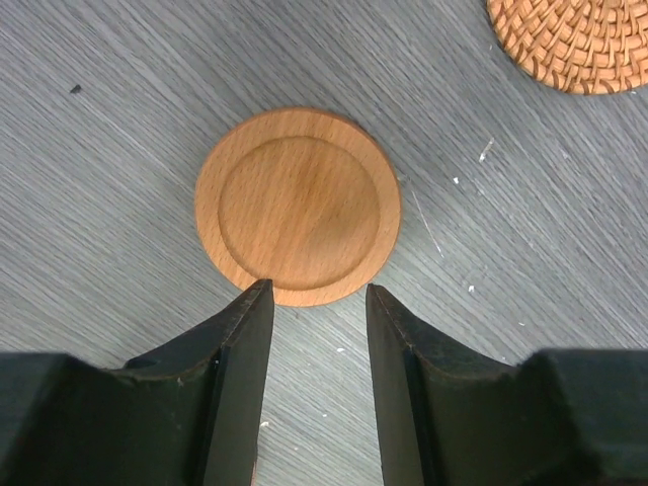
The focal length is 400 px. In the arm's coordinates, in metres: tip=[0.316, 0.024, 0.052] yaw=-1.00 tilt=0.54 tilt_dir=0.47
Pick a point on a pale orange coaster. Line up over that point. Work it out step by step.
Pale orange coaster: pixel (298, 194)
Spot straight below the gripper: (314, 259)
Error right in the picture ≈ -0.007 m
Error up in the picture ≈ 0.030 m
Picture right, in the arm's axes = (cos(yaw), sin(yaw)) = (cos(-1.00), sin(-1.00)) = (0.540, -0.841)
Picture up, in the arm's axes = (-sin(yaw), cos(yaw)) = (0.841, 0.540)
Move = error right × picture right + error up × picture up = -0.007 × (0.540, -0.841) + 0.030 × (0.841, 0.540) = (0.021, 0.022) m
Target = tip + move = (0.316, 0.024) + (0.021, 0.022) = (0.337, 0.046) m
Distance to move = √(0.021² + 0.022²) = 0.030 m
Already lined up (within 0.02 m)? 0.030 ≥ 0.02, so no
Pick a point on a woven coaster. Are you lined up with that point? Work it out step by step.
Woven coaster: pixel (579, 46)
Spot straight below the gripper: (314, 259)
Error right in the picture ≈ 0.102 m
Error up in the picture ≈ 0.089 m
Picture right, in the arm's axes = (cos(yaw), sin(yaw)) = (cos(-1.00), sin(-1.00)) = (0.540, -0.841)
Picture up, in the arm's axes = (-sin(yaw), cos(yaw)) = (0.841, 0.540)
Move = error right × picture right + error up × picture up = 0.102 × (0.540, -0.841) + 0.089 × (0.841, 0.540) = (0.130, -0.038) m
Target = tip + move = (0.316, 0.024) + (0.130, -0.038) = (0.446, -0.014) m
Distance to move = √(0.130² + (-0.038)²) = 0.135 m
Lined up (within 0.02 m)? 0.135 ≥ 0.02, so no
